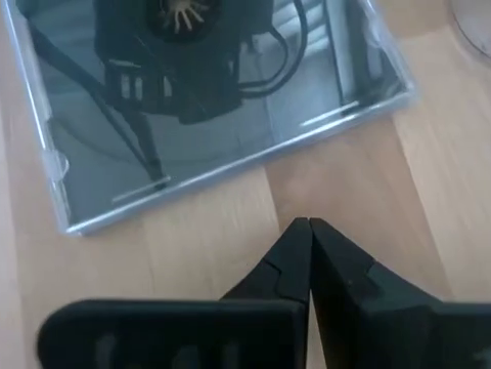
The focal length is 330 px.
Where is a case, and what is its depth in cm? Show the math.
Location: (182, 86)
Edges: (33, 119), (385, 27)
Span in pixels = sqrt((385 - 33)^2 + (119 - 27)^2) = 364 px
Real span ≈ 12.9 cm
Distance from the camera = focal length * real span / span in pixels = 330 * 12.9 / 364 = 11.7 cm
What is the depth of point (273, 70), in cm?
11.5
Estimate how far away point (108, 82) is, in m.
0.12
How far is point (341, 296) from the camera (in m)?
0.07
